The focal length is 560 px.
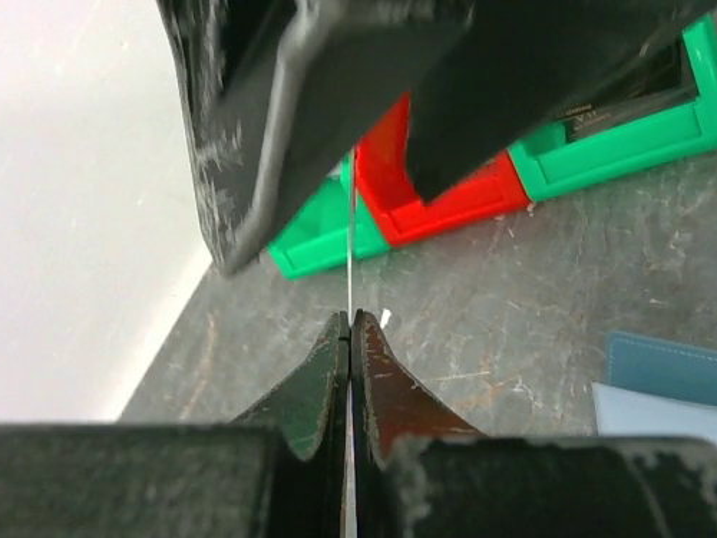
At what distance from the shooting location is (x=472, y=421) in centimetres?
38.0

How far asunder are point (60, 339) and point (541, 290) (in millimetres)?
555

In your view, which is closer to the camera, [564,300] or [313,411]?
[313,411]

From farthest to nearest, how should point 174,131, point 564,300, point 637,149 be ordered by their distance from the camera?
point 174,131 > point 564,300 > point 637,149

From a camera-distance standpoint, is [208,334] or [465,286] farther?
[208,334]

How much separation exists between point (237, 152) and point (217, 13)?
21 millimetres

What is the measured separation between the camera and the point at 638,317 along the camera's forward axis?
13.00 inches

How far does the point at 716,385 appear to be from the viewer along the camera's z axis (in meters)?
0.271

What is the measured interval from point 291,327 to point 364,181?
180 millimetres

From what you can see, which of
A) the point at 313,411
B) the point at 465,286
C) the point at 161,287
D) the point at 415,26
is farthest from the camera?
the point at 161,287

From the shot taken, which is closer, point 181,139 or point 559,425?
point 559,425

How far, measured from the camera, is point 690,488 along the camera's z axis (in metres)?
0.032

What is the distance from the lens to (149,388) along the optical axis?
68.2 centimetres

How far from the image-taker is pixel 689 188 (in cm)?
33.5

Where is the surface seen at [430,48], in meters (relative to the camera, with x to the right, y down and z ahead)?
(0.009, -0.026, 0.066)

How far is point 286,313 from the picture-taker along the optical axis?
55.3cm

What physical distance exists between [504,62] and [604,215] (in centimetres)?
27.0

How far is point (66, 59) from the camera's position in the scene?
0.548 m

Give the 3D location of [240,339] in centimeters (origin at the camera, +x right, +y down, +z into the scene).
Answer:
(-12.4, 7.3, 59.1)

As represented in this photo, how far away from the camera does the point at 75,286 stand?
0.644 m

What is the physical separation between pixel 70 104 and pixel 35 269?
7.28 inches

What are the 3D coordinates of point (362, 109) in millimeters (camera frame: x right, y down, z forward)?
(0, -21, 74)

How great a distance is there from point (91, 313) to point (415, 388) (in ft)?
2.163
